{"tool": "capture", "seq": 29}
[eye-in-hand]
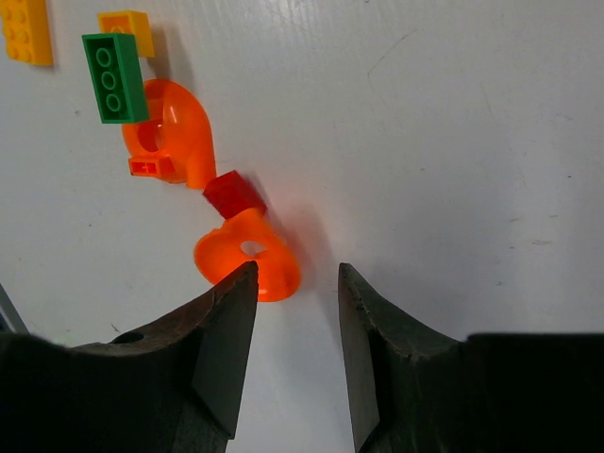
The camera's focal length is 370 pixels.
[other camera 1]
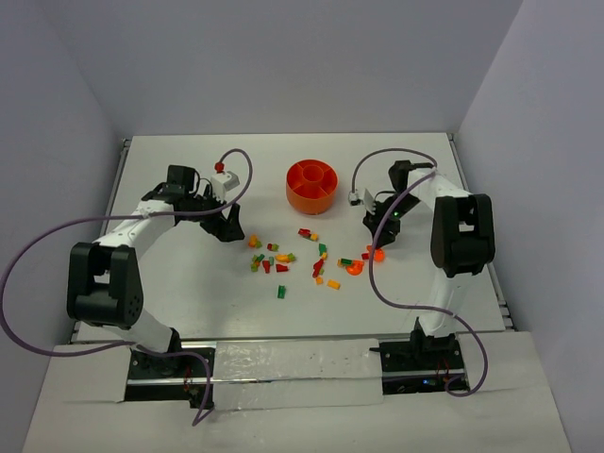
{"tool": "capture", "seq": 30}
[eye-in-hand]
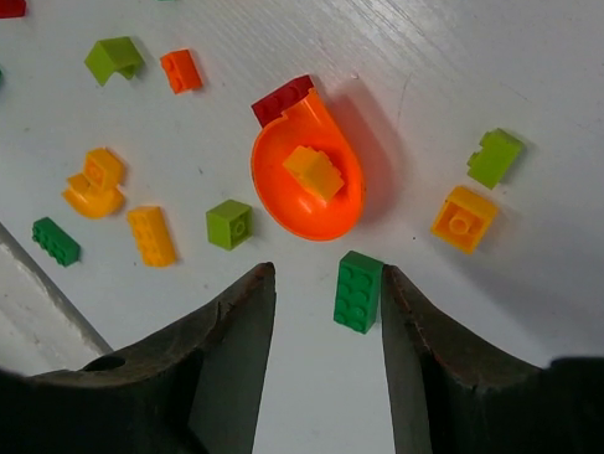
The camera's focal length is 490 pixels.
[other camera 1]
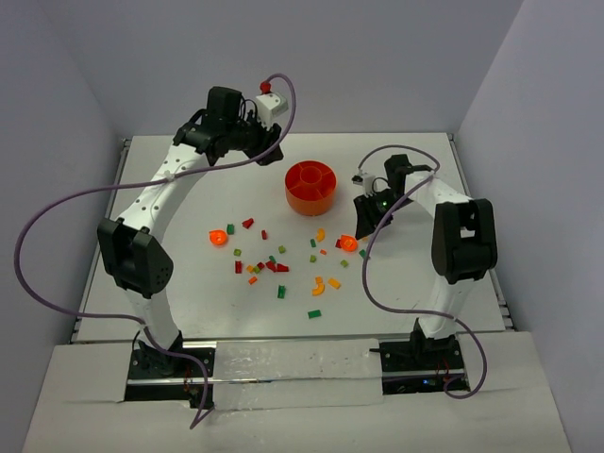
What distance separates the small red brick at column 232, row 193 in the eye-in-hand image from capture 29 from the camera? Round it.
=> 16cm
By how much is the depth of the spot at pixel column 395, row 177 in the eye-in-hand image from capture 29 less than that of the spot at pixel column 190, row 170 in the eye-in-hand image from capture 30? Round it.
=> 9cm
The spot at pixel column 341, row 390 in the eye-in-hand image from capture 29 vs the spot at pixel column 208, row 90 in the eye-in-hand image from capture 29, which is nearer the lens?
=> the spot at pixel column 208, row 90 in the eye-in-hand image from capture 29
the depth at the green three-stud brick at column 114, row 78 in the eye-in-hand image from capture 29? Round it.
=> 14cm
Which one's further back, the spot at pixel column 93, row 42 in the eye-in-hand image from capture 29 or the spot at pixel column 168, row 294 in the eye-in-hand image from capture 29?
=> the spot at pixel column 168, row 294 in the eye-in-hand image from capture 29
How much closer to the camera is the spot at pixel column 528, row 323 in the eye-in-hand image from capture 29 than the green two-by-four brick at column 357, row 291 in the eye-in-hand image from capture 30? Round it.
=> 4cm
